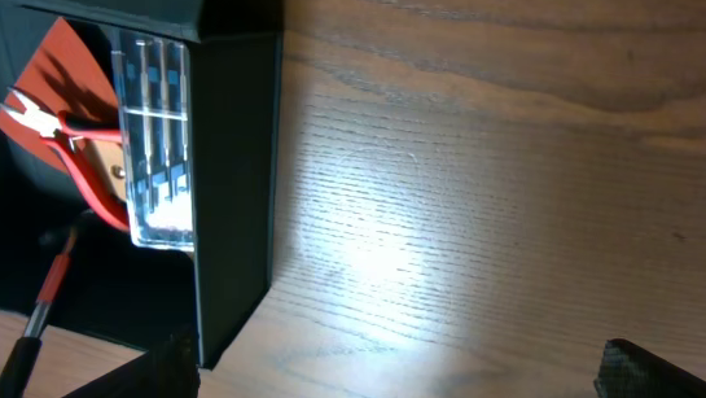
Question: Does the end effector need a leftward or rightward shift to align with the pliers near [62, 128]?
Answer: left

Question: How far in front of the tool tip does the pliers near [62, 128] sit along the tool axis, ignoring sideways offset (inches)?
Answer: 6.6 inches

